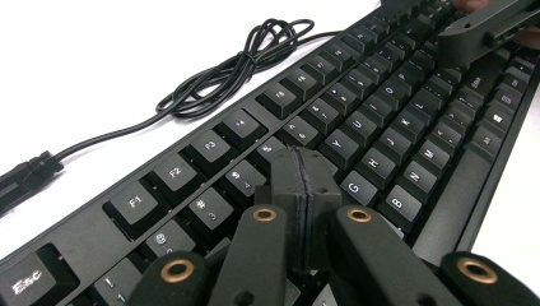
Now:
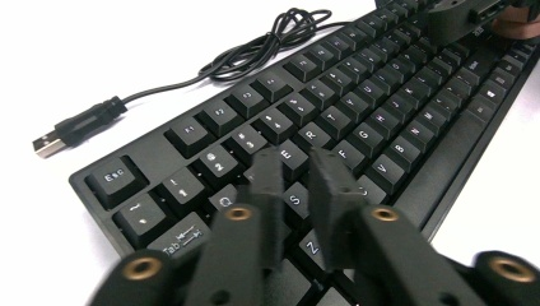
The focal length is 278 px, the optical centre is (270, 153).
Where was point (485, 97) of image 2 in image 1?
[492, 123]
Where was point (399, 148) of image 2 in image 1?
[396, 202]
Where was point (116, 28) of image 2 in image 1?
[58, 53]
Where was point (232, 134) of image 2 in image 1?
[189, 202]
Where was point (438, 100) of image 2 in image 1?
[439, 131]
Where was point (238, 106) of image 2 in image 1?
[199, 160]
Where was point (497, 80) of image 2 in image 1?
[503, 100]
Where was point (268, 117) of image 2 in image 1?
[235, 175]
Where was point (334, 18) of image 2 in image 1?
[317, 29]
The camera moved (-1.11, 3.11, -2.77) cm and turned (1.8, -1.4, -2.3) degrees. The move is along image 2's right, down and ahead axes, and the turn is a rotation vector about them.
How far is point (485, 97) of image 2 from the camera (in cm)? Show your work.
In image 1: (492, 123)
Lens distortion: small
With the camera's turn undone = (492, 123) rotated by (-1.8, 1.4, 2.3) degrees = (504, 141)
Disparity in y = 141 - 97 = 44 px
Pixels from centre = 141 - 153 = -12 px
Depth = (focal length · move down - pixels from centre · move ahead) / disparity = (278 · 3.11 - (-12) · (-2.77)) / 44 = (864.58 - 33.24) / 44 = 831.34 / 44 = 18.9 cm
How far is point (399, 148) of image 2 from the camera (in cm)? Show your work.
In image 1: (396, 202)
Lens distortion: small
With the camera's turn undone = (396, 202) rotated by (-1.8, 1.4, 2.3) degrees = (403, 217)
Disparity in y = 217 - 148 = 69 px
Pixels from centre = 217 - 153 = 64 px
Depth = (focal length · move down - pixels from centre · move ahead) / disparity = (278 · 3.11 - 64 · (-2.77)) / 69 = (864.58 - (-177.28)) / 69 = 1041.86 / 69 = 15.1 cm
